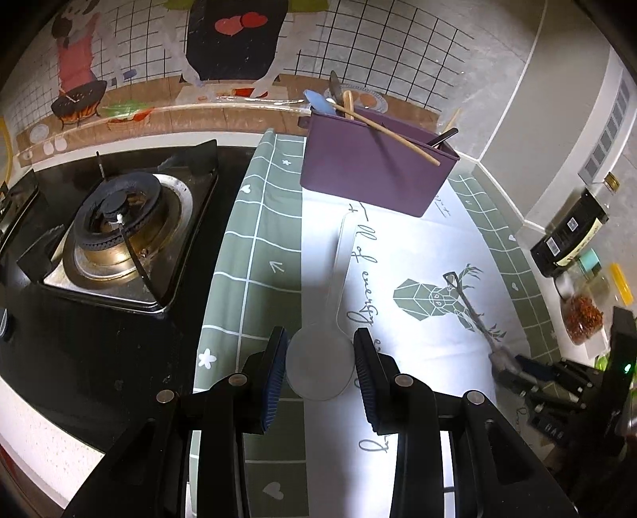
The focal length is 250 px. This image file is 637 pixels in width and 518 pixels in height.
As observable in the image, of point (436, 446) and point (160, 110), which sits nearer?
point (436, 446)

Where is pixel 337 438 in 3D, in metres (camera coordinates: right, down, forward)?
(0.013, 0.123, 0.148)

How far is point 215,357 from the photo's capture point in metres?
0.153

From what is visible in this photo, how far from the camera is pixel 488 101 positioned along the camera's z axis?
31.6cm

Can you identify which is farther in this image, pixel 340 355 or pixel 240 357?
pixel 240 357

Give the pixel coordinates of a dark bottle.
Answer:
(569, 235)

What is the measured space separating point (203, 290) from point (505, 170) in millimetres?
555

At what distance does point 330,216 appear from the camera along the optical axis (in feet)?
0.927

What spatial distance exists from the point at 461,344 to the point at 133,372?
0.982 feet

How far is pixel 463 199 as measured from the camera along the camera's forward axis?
40.4 cm

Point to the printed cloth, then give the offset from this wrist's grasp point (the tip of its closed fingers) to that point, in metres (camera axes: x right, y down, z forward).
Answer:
(418, 247), offset (0.123, -0.062, 0.155)

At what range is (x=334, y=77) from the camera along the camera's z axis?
236 mm

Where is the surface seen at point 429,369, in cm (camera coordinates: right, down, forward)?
(9.9, 9.1, 19.3)

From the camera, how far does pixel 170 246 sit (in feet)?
0.663

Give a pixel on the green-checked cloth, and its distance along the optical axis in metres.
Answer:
(254, 222), 0.235 metres

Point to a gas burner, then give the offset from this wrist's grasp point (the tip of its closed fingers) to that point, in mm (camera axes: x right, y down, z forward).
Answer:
(119, 235), offset (-181, -65, 35)

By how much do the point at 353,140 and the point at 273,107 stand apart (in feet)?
0.700

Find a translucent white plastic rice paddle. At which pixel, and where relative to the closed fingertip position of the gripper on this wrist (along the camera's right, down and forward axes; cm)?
(325, 351), offset (0.3, 1.0, 0.0)

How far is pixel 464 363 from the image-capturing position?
20.1cm

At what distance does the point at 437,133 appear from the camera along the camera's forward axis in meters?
0.395

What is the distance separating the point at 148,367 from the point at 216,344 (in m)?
0.063

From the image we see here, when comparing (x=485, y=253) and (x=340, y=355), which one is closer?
(x=340, y=355)
